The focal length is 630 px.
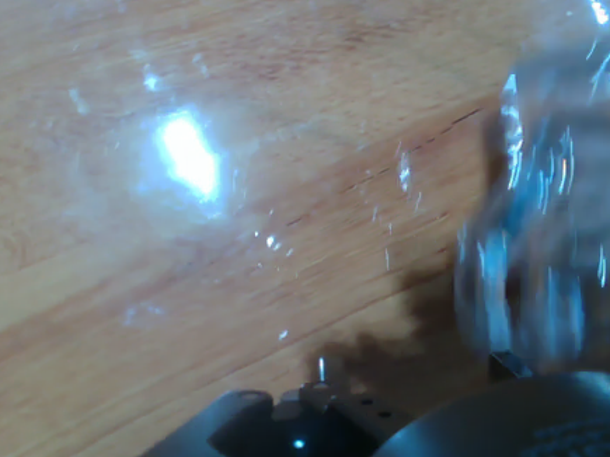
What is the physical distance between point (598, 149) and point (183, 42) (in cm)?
23.6

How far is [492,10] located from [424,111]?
6.9cm

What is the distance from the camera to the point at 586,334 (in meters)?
0.349

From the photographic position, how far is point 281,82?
35.5 cm

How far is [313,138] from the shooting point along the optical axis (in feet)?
1.168

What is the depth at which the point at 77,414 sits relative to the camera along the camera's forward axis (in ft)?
1.161

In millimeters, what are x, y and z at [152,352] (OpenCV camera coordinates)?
(-85, 69, 355)

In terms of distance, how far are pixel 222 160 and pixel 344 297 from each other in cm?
10.3

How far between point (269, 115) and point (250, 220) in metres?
0.060

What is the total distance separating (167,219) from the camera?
354 mm

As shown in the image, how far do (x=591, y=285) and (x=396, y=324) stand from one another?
10.8cm

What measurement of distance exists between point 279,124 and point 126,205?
96mm

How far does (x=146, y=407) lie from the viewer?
0.355 metres

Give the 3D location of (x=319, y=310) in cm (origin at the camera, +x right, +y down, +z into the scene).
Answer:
(0.8, 4.6, 35.8)

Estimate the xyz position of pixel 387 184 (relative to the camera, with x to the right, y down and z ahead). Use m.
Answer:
(0.047, -0.025, 0.358)

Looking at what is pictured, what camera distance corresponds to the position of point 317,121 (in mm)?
356

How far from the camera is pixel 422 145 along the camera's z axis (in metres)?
0.358

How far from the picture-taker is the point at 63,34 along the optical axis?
1.149 feet
